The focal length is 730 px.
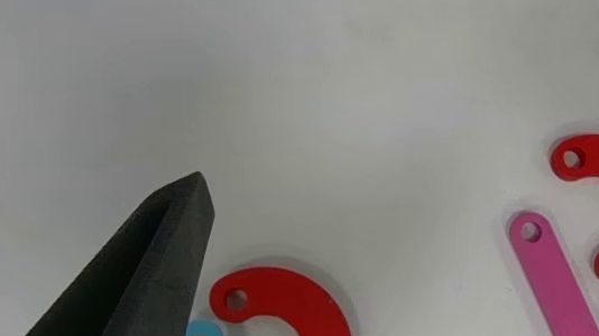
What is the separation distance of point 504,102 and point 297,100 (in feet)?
0.298

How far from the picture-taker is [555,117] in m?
0.312

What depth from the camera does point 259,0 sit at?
1.094 feet

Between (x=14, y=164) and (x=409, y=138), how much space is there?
0.543 feet

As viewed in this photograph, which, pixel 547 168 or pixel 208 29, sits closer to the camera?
pixel 547 168

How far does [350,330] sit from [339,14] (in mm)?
139

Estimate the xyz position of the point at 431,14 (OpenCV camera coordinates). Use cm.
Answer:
(6.0, -6.9, 32.6)

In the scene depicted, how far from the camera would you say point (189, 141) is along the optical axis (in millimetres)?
324

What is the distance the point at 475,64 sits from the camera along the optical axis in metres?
0.320

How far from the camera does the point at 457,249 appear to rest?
0.306 meters

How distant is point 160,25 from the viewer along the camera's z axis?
1.100 feet

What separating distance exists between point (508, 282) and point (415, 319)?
44mm

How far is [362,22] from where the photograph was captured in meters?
0.328

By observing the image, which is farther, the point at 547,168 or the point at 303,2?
the point at 303,2

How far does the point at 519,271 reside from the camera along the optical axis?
30.2 cm

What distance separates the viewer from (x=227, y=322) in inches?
11.86

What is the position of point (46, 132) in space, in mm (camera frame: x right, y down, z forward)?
(-103, -14, 330)

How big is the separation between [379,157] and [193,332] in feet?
0.347

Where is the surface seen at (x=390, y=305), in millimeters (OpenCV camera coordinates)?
(39, 58, 304)

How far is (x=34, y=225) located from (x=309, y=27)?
0.142 metres
